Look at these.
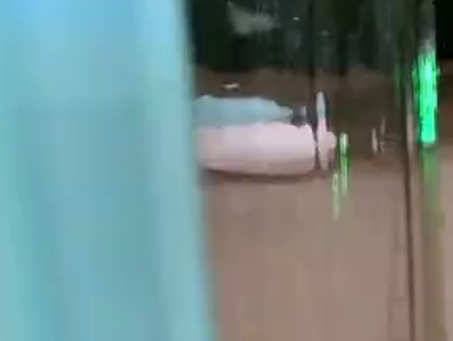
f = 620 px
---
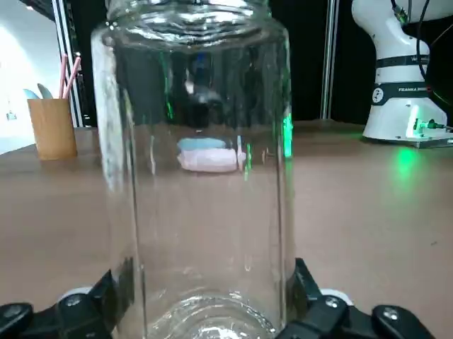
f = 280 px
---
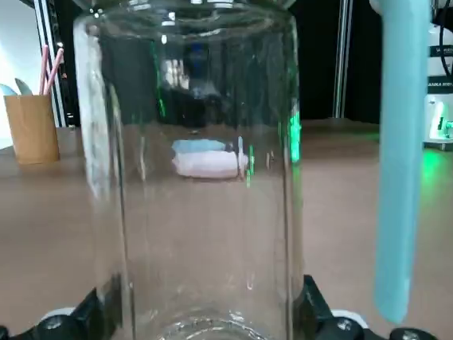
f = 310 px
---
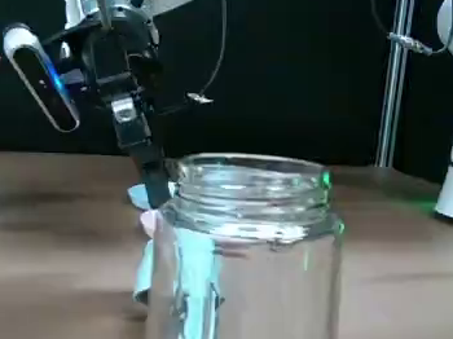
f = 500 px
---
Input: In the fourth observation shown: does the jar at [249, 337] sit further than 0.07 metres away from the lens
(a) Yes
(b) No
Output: a
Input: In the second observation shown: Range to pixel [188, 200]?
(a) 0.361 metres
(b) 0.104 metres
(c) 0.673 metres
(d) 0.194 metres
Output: b
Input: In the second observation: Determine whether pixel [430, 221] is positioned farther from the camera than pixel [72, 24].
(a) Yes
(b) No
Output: b
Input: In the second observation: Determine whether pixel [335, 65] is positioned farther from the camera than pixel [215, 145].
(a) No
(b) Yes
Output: b
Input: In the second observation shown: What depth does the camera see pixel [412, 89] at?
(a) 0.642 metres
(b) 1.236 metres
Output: a
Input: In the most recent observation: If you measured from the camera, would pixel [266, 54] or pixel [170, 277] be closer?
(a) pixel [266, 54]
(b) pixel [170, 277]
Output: b
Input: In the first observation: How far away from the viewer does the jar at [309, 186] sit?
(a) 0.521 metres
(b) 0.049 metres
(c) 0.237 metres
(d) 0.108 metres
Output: d
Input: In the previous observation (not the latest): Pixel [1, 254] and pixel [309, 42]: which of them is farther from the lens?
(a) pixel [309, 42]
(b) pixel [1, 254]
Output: a
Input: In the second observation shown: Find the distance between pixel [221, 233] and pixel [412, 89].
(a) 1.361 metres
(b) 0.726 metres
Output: b
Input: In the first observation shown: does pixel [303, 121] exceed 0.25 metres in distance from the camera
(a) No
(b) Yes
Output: a
